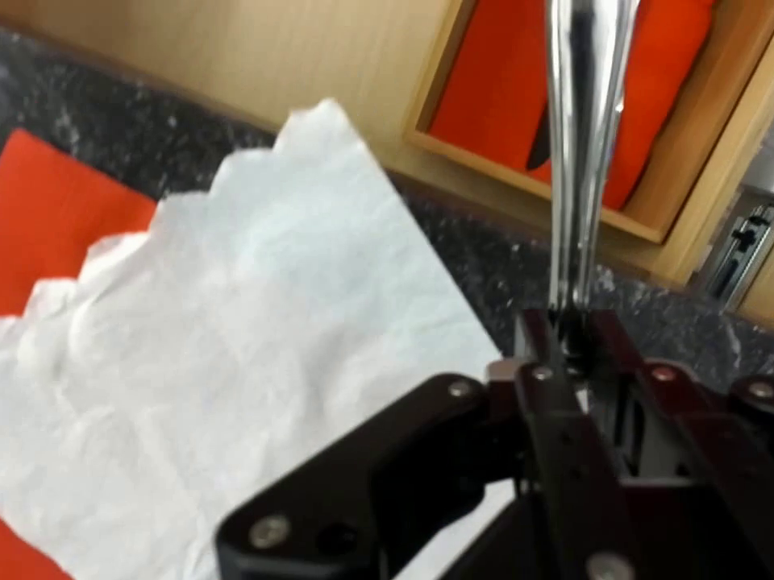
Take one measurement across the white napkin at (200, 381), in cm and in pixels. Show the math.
True span ≈ 19.8 cm
Edge pixels: (1, 515), (421, 233)
Span in pixels = √((421 - 1)² + (515 - 233)²) = 506 px
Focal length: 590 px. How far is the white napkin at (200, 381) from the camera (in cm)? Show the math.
Distance = focal length × true span / span in pixels = 590 × 19.8 / 506 = 23.1 cm
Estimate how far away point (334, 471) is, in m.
0.10
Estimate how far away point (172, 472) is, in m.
0.23
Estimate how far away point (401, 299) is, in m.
0.22
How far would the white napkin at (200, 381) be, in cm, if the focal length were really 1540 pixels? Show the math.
Distance = focal length × true span / span in pixels = 1540 × 19.8 / 506 = 60.3 cm
